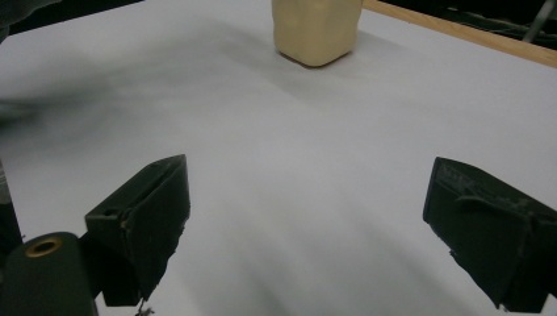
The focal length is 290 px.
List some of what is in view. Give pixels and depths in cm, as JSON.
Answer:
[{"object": "cream square cup", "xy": [317, 30], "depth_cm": 29.5}]

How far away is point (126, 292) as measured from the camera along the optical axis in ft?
0.218

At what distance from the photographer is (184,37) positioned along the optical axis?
410 mm

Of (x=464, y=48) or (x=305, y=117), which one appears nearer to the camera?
(x=305, y=117)

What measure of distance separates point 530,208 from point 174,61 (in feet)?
1.246

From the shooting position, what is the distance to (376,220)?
198 mm

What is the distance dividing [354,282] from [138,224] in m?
0.143

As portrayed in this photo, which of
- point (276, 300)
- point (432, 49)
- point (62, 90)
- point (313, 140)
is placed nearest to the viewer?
point (276, 300)

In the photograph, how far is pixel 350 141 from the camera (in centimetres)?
25.2

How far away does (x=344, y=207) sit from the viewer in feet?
0.676

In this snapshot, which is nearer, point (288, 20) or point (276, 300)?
point (276, 300)

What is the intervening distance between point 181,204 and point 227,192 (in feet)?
0.446

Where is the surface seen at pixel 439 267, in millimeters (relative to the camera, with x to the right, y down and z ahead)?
(99, 67, 173)

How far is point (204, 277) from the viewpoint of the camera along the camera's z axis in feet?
0.581

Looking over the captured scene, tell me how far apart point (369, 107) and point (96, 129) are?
0.271m

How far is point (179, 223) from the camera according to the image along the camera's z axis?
3.29 inches

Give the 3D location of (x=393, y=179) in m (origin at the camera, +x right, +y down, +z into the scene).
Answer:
(0.089, 0.017, 0.220)

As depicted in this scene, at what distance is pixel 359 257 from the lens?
181 millimetres
